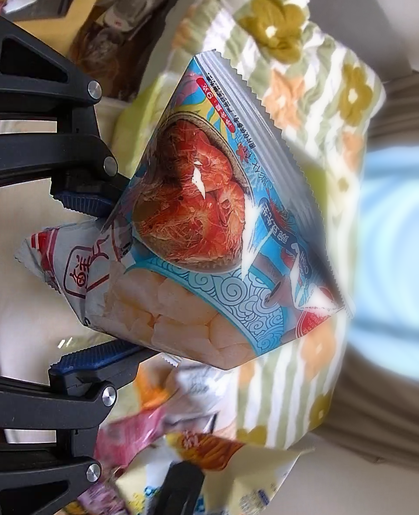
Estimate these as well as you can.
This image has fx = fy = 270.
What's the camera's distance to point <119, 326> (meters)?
0.081 m.
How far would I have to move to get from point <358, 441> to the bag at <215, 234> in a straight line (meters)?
1.606 m.
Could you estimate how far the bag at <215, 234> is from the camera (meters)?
0.066 m.
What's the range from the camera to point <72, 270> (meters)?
0.089 m.
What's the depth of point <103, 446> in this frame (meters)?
0.245 m.
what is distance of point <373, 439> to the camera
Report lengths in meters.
1.002 m.
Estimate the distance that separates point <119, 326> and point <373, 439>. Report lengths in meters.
1.595 m.
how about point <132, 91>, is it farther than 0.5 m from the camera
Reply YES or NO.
YES.
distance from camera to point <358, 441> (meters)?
1.038 m.
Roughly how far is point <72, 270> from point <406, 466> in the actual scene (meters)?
1.637 m.
